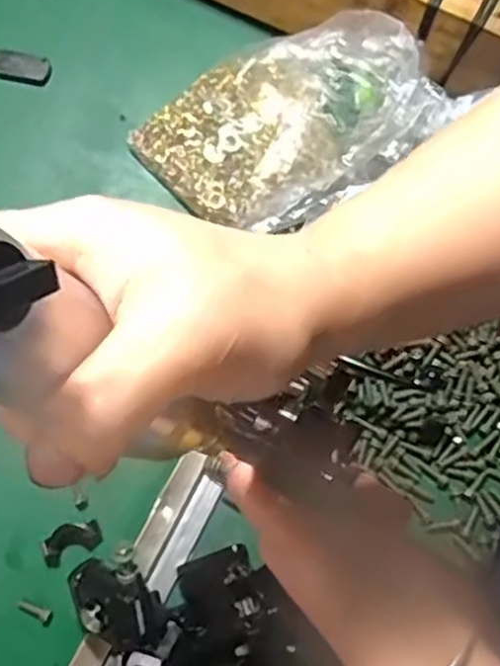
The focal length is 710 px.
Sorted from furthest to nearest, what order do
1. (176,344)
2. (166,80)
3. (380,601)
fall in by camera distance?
(166,80), (380,601), (176,344)

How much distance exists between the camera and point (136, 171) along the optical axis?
23.88 inches

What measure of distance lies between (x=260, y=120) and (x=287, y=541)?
0.364 meters

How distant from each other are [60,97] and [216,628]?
0.449 m

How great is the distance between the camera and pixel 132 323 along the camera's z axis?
176 millimetres

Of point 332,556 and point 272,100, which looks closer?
point 332,556

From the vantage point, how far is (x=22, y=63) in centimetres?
61.7

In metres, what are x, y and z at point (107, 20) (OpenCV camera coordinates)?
(-0.126, -0.273, 0.639)

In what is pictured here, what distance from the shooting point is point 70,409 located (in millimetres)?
164

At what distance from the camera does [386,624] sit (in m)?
0.316

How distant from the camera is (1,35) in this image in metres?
0.625

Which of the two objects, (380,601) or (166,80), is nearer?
(380,601)

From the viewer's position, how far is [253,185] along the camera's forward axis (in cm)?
56.8

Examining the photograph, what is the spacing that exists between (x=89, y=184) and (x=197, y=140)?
98 millimetres

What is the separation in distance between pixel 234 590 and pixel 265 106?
0.371 m

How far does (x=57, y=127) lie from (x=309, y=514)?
0.425 metres

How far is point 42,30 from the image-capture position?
2.067 ft

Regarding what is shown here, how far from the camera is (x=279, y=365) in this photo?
7.82 inches

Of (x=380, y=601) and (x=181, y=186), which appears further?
(x=181, y=186)

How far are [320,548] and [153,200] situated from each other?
36.8cm

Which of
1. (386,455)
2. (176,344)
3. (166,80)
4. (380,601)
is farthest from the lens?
(166,80)

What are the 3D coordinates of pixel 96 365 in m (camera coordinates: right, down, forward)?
(-0.037, 0.008, 0.169)

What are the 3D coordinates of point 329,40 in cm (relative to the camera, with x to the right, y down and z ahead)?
(6.1, -22.5, 57.1)
